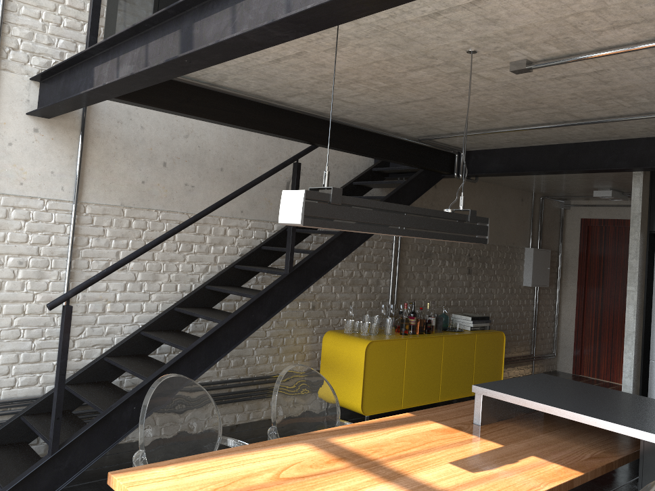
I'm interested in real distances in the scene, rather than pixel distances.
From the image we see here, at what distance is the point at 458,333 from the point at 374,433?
11.5 ft

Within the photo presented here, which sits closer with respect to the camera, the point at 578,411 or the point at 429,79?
the point at 578,411

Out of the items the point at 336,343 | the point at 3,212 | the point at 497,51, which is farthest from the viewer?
the point at 336,343

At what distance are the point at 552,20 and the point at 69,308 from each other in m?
2.71

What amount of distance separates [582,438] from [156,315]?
3.02 meters

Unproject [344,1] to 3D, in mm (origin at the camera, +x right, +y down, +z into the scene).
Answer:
(48, -686, 1648)

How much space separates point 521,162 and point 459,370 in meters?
2.32

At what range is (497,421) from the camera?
313cm

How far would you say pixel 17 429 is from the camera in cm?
375

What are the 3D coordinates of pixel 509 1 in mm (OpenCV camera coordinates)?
(644, -862, 2075)

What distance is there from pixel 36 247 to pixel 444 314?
13.2ft

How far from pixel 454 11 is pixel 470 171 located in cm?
308

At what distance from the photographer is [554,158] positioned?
461cm

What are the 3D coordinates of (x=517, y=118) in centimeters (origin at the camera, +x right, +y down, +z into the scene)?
(123, -82, 383)

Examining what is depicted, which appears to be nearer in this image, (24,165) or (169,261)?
(24,165)

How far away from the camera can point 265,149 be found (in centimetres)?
514

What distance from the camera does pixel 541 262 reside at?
8144 mm

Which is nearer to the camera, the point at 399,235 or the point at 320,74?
the point at 399,235

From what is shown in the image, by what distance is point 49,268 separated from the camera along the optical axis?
4.02m

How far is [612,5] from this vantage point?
6.69 feet

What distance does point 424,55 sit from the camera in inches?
108

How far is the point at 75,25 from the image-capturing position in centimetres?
402

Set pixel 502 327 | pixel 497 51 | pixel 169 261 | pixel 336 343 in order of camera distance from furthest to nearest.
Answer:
pixel 502 327, pixel 336 343, pixel 169 261, pixel 497 51
